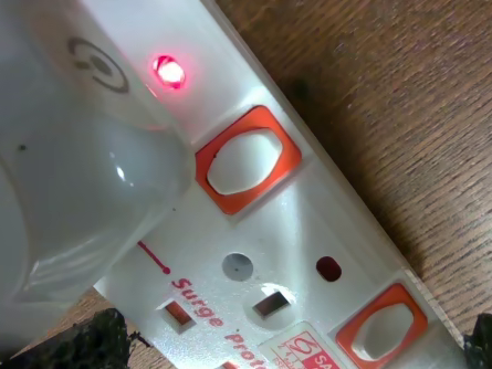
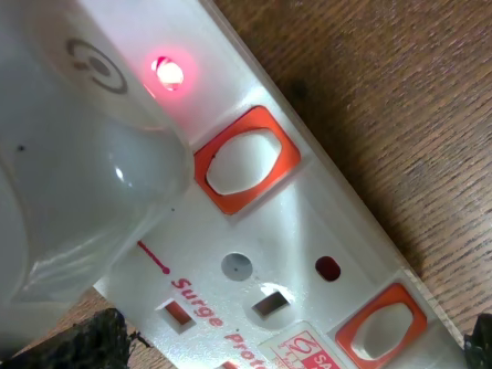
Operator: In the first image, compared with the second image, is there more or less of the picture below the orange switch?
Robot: More.
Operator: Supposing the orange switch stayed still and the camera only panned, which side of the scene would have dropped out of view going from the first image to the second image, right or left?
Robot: Right.
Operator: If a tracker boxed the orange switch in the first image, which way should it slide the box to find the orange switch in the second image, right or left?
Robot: Right.
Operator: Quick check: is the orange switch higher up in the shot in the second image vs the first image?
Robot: No.
